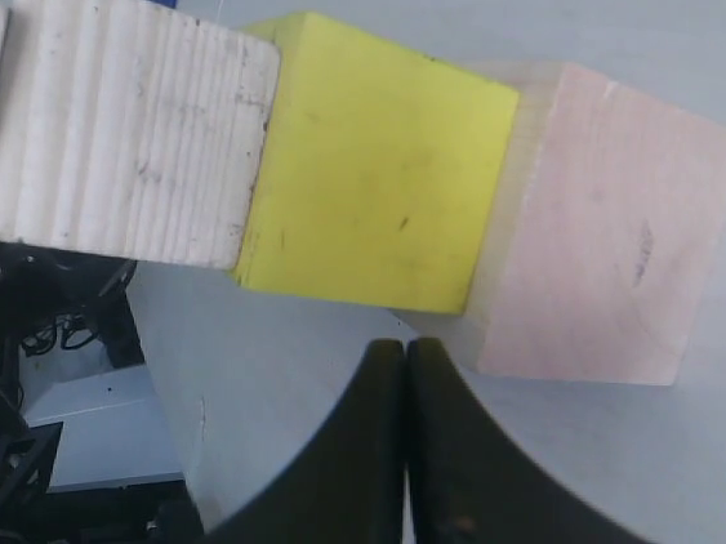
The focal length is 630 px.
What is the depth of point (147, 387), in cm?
128.6
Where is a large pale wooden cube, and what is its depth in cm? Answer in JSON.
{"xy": [619, 183], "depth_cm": 16.5}
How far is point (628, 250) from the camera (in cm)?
17.2
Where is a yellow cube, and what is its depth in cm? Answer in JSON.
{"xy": [387, 141], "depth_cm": 14.0}
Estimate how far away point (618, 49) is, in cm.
24.3
